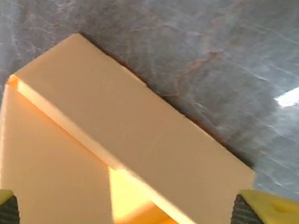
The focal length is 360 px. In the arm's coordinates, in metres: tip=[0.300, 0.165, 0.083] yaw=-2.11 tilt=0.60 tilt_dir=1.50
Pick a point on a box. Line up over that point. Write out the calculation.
Box: pixel (129, 120)
Spot straight below the gripper: (215, 66)
Gap right in the image ≈ -0.024 m
Gap up in the image ≈ -0.021 m
Image right, in the arm's axes = (cos(yaw), sin(yaw)) = (cos(-2.11), sin(-2.11)) = (-0.513, -0.858)
Image up, in the arm's axes = (-sin(yaw), cos(yaw)) = (0.858, -0.513)
Move = gap right × image right + gap up × image up = -0.024 × (-0.513, -0.858) + (-0.021) × (0.858, -0.513) = (-0.006, 0.031) m
New position = tip + move = (0.300, 0.165) + (-0.006, 0.031) = (0.294, 0.196) m
Length of the move = √((-0.006)² + 0.031²) = 0.032 m
Lined up before the move (within 0.02 m)? 0.032 ≥ 0.02, so no
